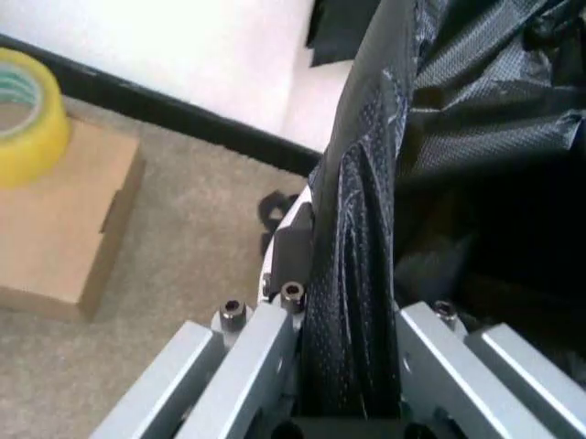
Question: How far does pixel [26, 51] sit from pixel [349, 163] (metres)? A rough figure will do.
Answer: 0.55 metres

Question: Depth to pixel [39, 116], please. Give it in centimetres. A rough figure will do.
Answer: 33 centimetres

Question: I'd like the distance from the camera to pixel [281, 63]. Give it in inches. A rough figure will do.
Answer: 17 inches

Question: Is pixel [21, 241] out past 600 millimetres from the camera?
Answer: nope

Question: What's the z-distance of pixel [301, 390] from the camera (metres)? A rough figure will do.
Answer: 0.09 metres

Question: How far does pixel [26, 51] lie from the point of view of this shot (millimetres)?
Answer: 426 millimetres

